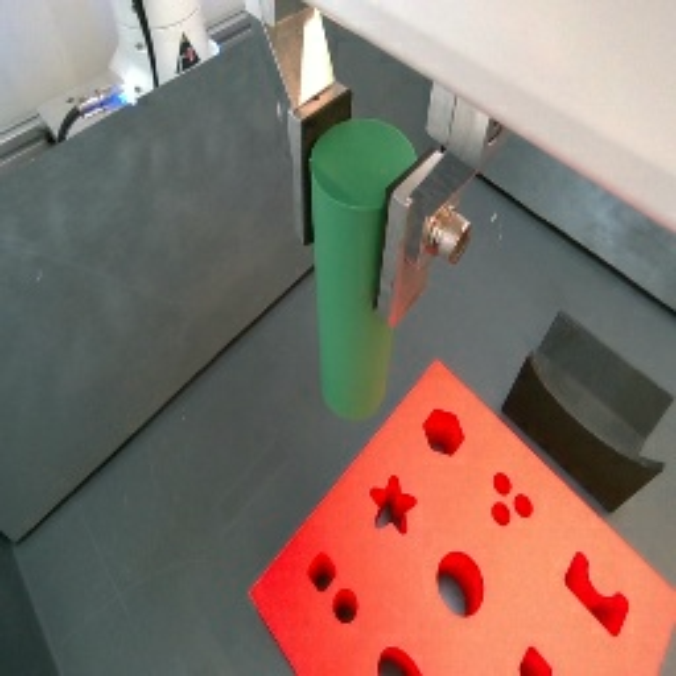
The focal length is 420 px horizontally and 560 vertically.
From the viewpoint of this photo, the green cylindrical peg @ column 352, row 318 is 0.152 m away.
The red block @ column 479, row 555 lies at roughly 0.316 m from the camera.
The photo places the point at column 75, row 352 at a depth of 0.380 m.
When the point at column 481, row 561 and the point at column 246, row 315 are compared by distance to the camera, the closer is the point at column 481, row 561.
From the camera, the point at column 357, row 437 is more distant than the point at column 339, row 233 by 0.287 m.
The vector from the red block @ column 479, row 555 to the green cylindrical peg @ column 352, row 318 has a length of 0.235 m.
